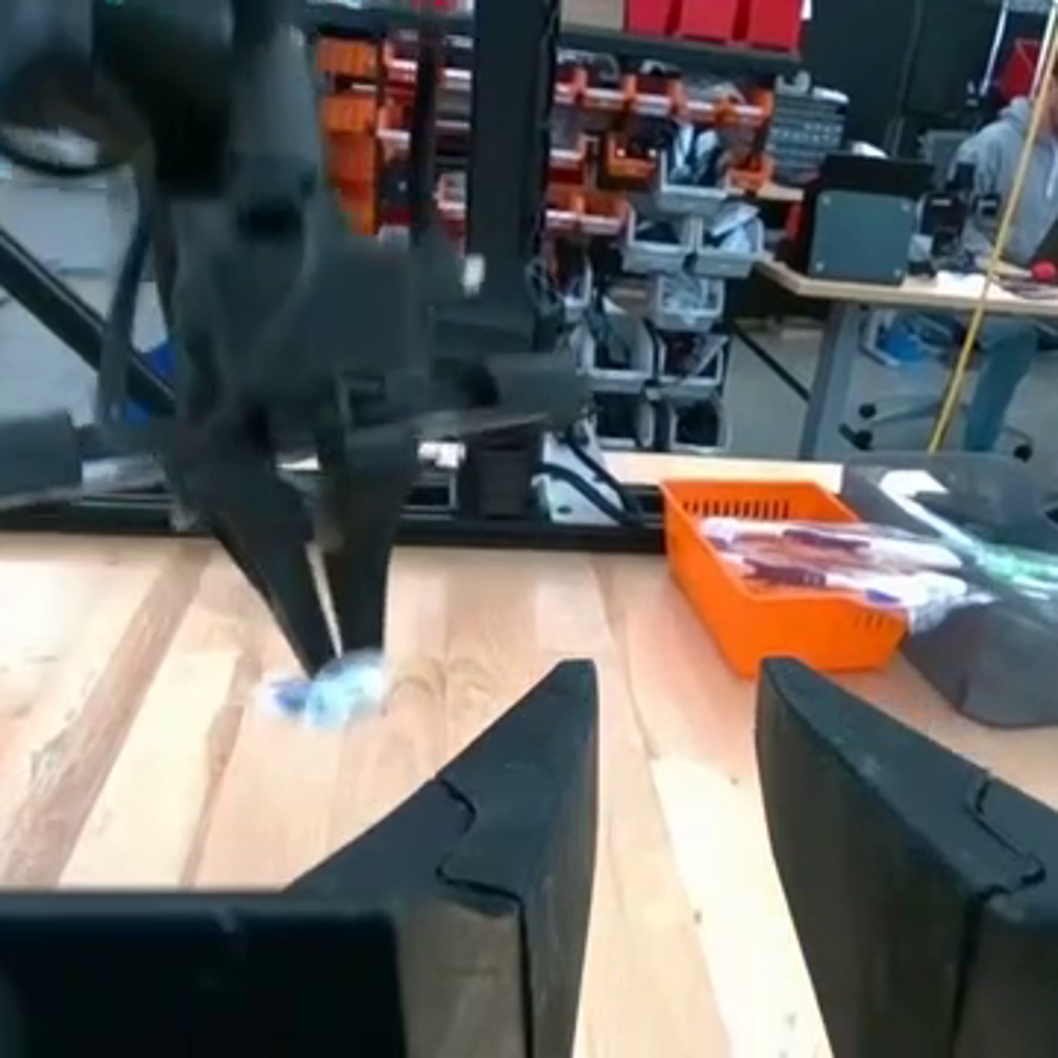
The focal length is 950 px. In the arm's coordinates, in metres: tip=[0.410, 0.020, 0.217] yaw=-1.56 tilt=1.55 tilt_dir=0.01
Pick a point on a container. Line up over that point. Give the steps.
Container: pixel (1035, 662)
Going straight down, the gripper lands: below the image
Offset right in the image ≈ 0.234 m
Offset up in the image ≈ 0.324 m
Image right, in the arm's axes = (cos(yaw), sin(yaw)) = (cos(-1.56), sin(-1.56)) = (0.011, -1.000)
Image up, in the arm's axes = (-sin(yaw), cos(yaw)) = (1.000, 0.011)
Move = offset right × image right + offset up × image up = 0.234 × (0.011, -1.000) + 0.324 × (1.000, 0.011) = (0.327, -0.230) m
New position = tip + move = (0.410, 0.020) + (0.327, -0.230) = (0.737, -0.210) m
Length of the move = √(0.327² + (-0.230)²) = 0.400 m
Lined up to begin with (within 0.02 m)? 0.400 ≥ 0.02, so no
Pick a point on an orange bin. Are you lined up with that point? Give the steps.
Orange bin: pixel (768, 621)
Going straight down, the gripper lands: below the image
Offset right in the image ≈ 0.100 m
Offset up in the image ≈ 0.345 m
Image right, in the arm's axes = (cos(yaw), sin(yaw)) = (cos(-1.56), sin(-1.56)) = (0.011, -1.000)
Image up, in the arm's axes = (-sin(yaw), cos(yaw)) = (1.000, 0.011)
Move = offset right × image right + offset up × image up = 0.100 × (0.011, -1.000) + 0.345 × (1.000, 0.011) = (0.346, -0.096) m
New position = tip + move = (0.410, 0.020) + (0.346, -0.096) = (0.756, -0.076) m
Length of the move = √(0.346² + (-0.096)²) = 0.359 m
Lined up (within 0.02 m)? 0.359 ≥ 0.02, so no
